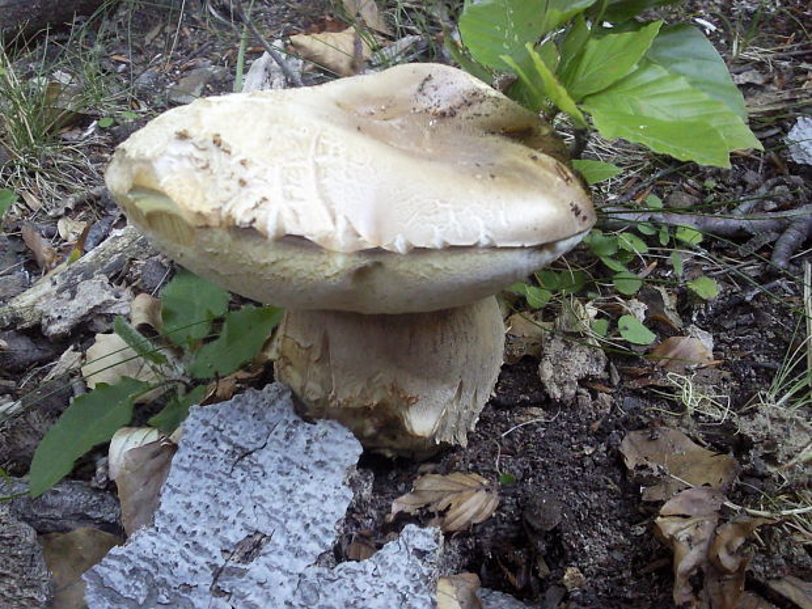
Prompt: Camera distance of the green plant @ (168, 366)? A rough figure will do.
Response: About 0.47 m from the camera.

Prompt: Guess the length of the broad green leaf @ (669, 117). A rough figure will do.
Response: 0.06 m or so.

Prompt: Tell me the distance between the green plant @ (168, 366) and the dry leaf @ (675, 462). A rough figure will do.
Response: I'd say 0.23 m.

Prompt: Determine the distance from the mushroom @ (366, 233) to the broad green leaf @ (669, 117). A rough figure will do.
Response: Just about 0.12 m.

